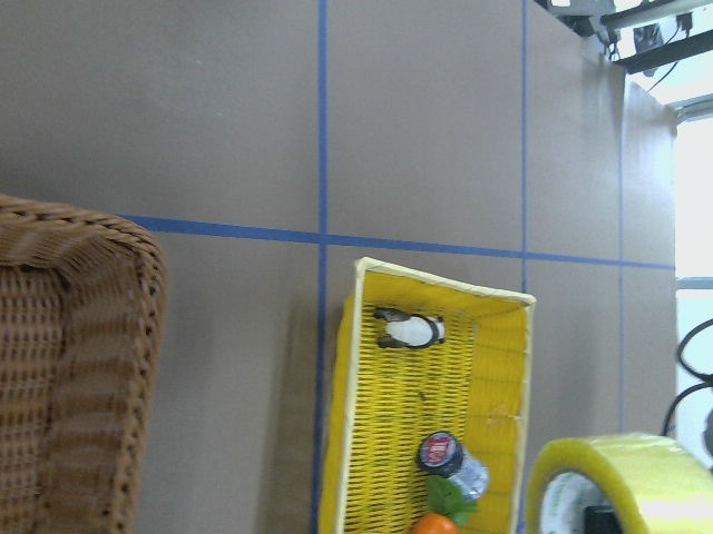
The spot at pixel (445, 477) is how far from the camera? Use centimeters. 56.8
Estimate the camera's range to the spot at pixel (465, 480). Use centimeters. 57.3
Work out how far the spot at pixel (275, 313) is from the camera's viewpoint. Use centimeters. 46.2
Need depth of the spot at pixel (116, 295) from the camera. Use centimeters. 31.7
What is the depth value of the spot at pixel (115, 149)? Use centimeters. 36.8
